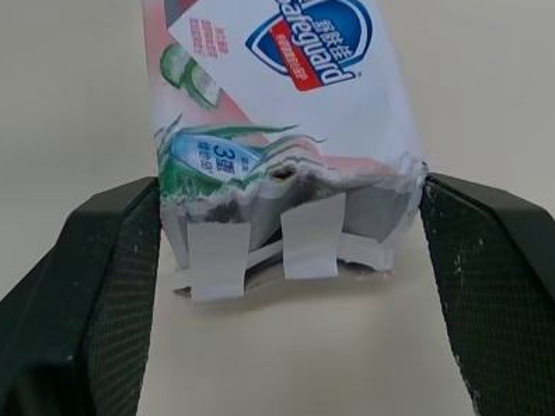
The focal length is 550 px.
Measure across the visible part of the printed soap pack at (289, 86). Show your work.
Actual size ~ 4.9 cm
Opposite edges: (153, 99), (400, 76)
Apparent size = sqrt((400 - 153)**2 + (99 - 76)**2) = 248 px
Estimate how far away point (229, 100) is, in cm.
10.5
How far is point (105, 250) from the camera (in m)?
0.069
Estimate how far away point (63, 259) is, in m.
0.068
